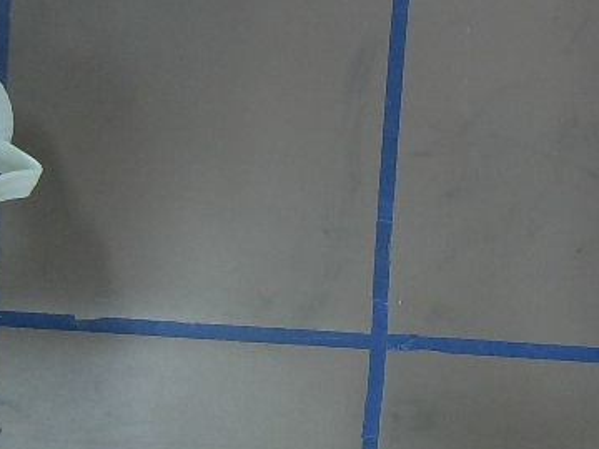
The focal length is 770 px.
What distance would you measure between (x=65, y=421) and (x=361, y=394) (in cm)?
18.7

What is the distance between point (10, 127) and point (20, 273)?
9.0 centimetres

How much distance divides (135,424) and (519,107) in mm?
315

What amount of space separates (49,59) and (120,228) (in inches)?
4.43

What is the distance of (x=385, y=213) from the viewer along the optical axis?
482 mm

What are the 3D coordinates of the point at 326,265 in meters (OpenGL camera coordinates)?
(0.017, -0.026, -0.486)

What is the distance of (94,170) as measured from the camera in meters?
0.50

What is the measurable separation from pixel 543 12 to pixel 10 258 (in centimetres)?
36.6

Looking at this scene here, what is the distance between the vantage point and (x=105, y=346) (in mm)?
500

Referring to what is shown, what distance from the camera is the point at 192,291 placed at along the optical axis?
494mm

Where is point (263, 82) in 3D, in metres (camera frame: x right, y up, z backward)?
(-0.021, 0.088, -0.488)

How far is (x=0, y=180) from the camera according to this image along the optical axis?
43.2 cm

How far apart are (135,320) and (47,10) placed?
19.8 cm

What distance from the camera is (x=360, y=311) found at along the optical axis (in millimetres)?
484

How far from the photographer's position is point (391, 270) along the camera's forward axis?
0.48 metres

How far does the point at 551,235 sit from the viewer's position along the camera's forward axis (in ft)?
1.55

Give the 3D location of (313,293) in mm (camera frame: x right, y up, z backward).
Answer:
(9, -44, -487)

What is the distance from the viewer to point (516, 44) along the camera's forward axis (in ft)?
1.55
